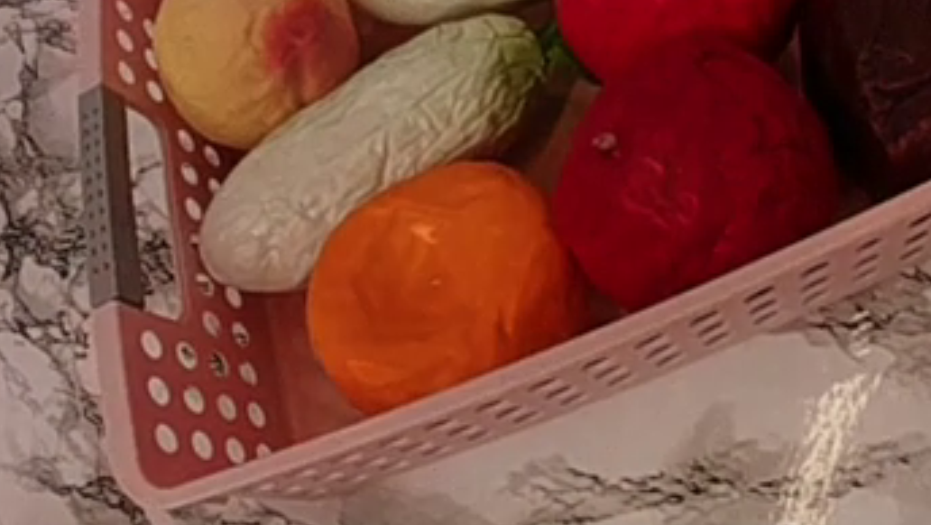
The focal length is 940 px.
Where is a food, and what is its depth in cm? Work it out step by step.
Pixel: (445, 280)
Edge pixels: (309, 332), (552, 233)
Apparent span = √((552 − 309)² + (332 − 233)²) = 262 px
Real span ≈ 7.4 cm
Depth = focal length × real span / apparent span = 940 × 7.4 / 262 = 26.5 cm
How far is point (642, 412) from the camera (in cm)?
27.7
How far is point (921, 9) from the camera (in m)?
0.223
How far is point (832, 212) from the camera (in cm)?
22.4
